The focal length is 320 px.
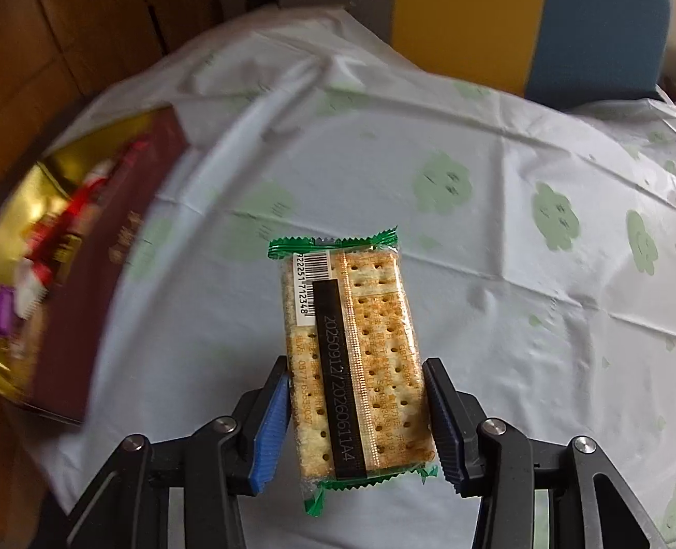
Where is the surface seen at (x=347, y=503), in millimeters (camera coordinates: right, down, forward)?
(3, 108, 122)

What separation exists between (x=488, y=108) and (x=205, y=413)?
0.35 metres

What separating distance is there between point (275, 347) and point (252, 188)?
125 millimetres

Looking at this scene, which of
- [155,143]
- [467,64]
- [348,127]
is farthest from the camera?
[467,64]

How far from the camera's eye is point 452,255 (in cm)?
18.7

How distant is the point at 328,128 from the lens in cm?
25.6

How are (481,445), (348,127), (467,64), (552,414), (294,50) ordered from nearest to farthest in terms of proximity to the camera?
(481,445) < (552,414) < (348,127) < (294,50) < (467,64)

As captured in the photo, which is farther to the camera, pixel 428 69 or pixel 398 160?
pixel 428 69

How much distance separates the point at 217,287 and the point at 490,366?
16.5 centimetres

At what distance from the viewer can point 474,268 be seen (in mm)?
182

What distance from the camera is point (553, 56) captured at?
51.4 cm

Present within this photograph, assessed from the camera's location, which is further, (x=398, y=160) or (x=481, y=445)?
(x=398, y=160)

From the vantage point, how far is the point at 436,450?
90 millimetres

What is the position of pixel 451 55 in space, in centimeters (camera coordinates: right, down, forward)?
(28.6, -57.8, 64.8)

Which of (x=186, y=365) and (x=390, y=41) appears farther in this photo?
(x=390, y=41)

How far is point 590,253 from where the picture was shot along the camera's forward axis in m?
0.18

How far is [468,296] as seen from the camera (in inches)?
6.83

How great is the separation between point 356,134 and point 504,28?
27.03 inches

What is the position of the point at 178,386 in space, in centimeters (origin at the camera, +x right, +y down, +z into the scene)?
(-9.1, 6.2, 15.6)

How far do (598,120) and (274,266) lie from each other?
787 mm

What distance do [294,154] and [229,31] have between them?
0.62 meters

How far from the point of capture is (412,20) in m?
0.62

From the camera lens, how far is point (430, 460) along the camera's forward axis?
0.293 ft
